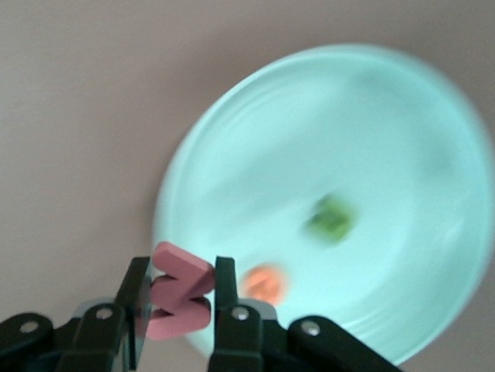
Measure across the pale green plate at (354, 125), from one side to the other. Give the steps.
Physical size: about 15.5 cm
Edges: (289, 277), (426, 65)
Size in pixels = sqrt((426 - 289)^2 + (277 - 65)^2) = 252 px
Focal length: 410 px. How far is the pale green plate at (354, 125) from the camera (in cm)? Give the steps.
Distance from the camera = focal length * physical size / size in pixels = 410 * 15.5 / 252 = 25.2 cm
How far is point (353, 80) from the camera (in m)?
0.236
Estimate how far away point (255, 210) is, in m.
0.244
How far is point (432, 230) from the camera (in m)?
0.260
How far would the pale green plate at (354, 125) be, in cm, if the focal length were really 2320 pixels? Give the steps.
Distance from the camera = focal length * physical size / size in pixels = 2320 * 15.5 / 252 = 142.7 cm
